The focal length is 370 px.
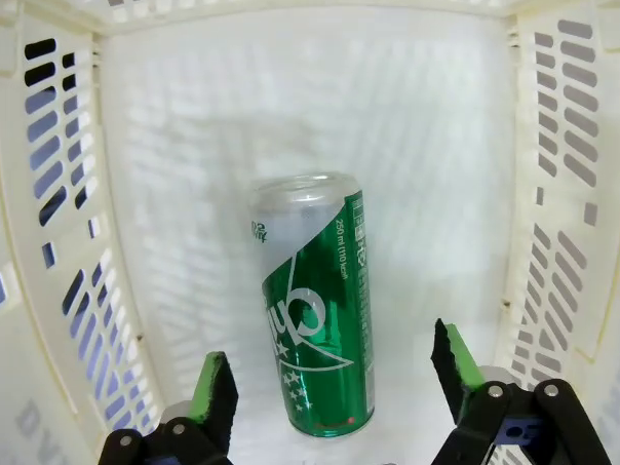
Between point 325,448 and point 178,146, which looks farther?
point 325,448

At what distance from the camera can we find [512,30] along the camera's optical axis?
0.17m

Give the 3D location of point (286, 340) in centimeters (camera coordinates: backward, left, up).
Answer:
(-16.9, 1.1, -5.0)

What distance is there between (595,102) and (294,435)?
10.67 inches

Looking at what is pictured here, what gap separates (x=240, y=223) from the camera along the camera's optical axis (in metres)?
0.20

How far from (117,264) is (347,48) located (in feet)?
0.55

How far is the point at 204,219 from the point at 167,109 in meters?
0.06

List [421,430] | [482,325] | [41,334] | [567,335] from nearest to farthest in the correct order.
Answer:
[41,334] < [567,335] < [482,325] < [421,430]

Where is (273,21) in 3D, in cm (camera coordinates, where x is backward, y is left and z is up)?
(-16.8, 1.8, 10.7)

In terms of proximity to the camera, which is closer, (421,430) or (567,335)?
(567,335)

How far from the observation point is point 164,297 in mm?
204

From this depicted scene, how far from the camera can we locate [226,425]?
0.11 metres

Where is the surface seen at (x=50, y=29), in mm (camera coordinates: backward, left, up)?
(-111, 108, 85)

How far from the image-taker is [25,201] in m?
0.11

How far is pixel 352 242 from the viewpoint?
16.2cm

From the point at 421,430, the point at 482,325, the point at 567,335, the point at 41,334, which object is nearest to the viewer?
the point at 41,334

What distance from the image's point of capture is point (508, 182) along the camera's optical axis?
0.647ft

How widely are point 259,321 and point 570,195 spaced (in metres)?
0.18

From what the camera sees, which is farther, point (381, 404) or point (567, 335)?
point (381, 404)

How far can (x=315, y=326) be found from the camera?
163 millimetres

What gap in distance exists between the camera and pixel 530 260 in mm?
191

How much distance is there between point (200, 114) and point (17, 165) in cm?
9.8

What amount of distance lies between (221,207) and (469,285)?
15.4cm
